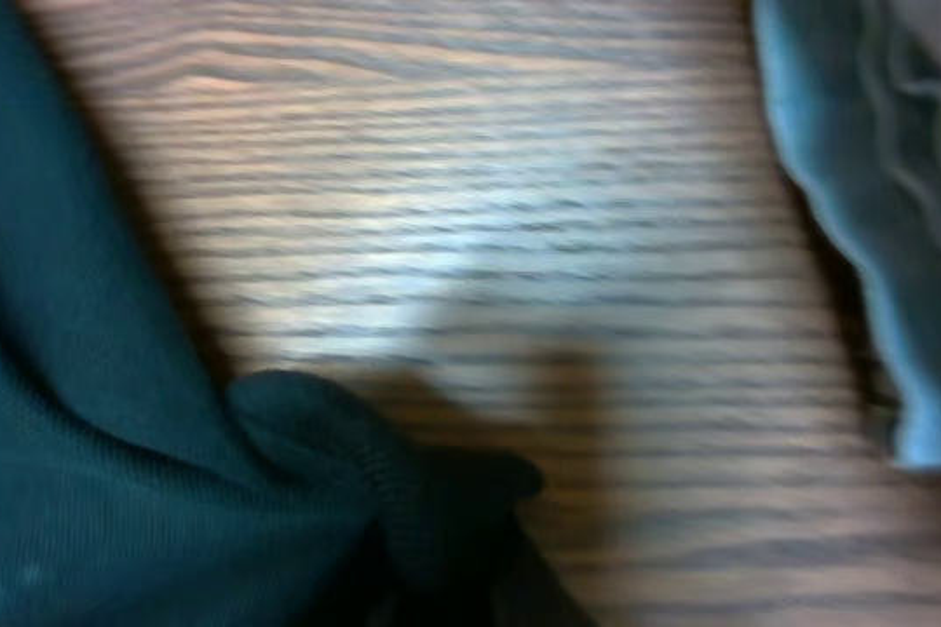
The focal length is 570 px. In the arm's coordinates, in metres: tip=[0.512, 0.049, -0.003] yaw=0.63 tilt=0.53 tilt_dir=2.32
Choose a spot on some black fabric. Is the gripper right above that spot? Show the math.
Black fabric: pixel (396, 479)
Going straight down, the gripper lands at: (441, 518)
Gap right in the image ≈ -0.006 m
Gap up in the image ≈ 0.007 m
Image right, in the arm's axes = (cos(yaw), sin(yaw)) = (cos(0.63), sin(0.63)) = (0.808, 0.589)
Image up, in the arm's axes = (-sin(yaw), cos(yaw)) = (-0.589, 0.808)
Move = gap right × image right + gap up × image up = -0.006 × (0.808, 0.589) + 0.007 × (-0.589, 0.808) = (-0.009, 0.002) m
Goal = tip + move = (0.512, 0.049) + (-0.009, 0.002) = (0.503, 0.051) m
Length of the move = √((-0.009)² + 0.002²) = 0.009 m
Lined up (within 0.02 m)? 0.009 < 0.02, so yes
